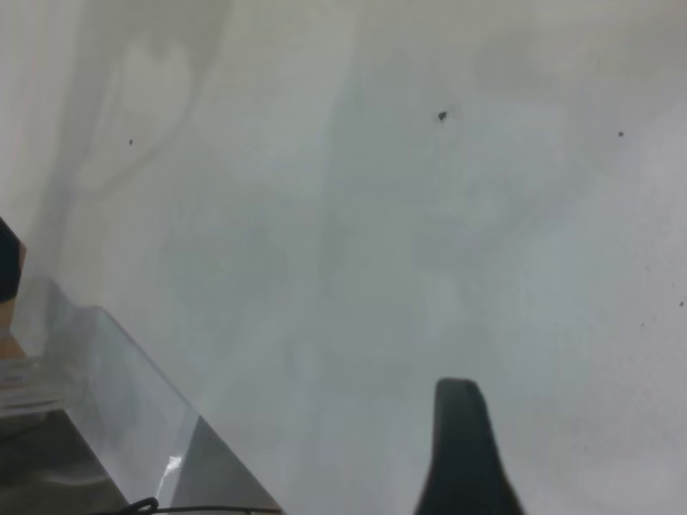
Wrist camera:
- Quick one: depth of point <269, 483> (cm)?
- About 39 centimeters.
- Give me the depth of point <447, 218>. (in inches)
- Roughly 12 inches.
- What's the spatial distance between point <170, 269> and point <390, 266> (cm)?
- About 20 centimeters, straight-line.
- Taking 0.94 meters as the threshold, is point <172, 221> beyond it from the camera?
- No.
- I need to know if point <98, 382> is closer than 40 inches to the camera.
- Yes.
